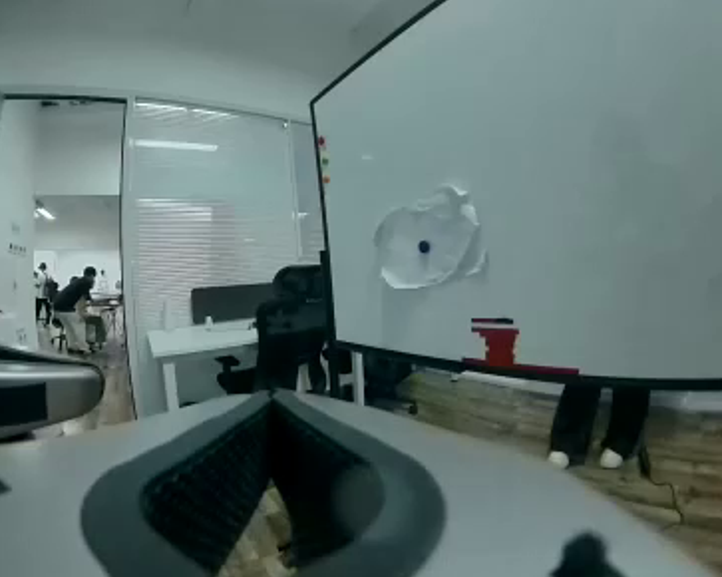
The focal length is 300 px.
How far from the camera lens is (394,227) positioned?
0.813m

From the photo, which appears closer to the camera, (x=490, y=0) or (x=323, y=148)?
(x=490, y=0)

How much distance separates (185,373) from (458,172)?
166.2 centimetres

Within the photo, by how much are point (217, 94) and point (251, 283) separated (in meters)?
1.535

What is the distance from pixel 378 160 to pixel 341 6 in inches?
109.74

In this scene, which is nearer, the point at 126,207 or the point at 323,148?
the point at 323,148

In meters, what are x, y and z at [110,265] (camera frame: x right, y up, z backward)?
(-2.834, 0.185, -2.650)

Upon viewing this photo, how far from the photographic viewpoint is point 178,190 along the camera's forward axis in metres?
1.645

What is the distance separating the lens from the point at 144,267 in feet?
4.930

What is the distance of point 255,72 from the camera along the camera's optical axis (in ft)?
6.806

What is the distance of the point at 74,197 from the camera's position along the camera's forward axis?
208.9 cm

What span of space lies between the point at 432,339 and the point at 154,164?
1917 mm

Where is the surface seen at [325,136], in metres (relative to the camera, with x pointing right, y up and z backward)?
(-0.105, 0.528, -0.964)

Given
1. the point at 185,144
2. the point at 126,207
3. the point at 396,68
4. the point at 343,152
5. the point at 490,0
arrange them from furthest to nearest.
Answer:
1. the point at 185,144
2. the point at 126,207
3. the point at 343,152
4. the point at 396,68
5. the point at 490,0

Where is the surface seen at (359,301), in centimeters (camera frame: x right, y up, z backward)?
(-0.5, -4.0, -94.1)

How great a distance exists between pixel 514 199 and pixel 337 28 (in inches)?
128.38

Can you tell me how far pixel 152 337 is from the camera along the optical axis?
139.2cm

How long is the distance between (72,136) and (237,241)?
7.714 feet

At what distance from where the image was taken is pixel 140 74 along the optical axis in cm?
143.0

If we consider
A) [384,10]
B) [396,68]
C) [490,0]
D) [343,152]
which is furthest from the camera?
[384,10]

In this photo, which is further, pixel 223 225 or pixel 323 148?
pixel 223 225

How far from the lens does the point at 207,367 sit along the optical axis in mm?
1585

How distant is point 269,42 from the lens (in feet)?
7.064
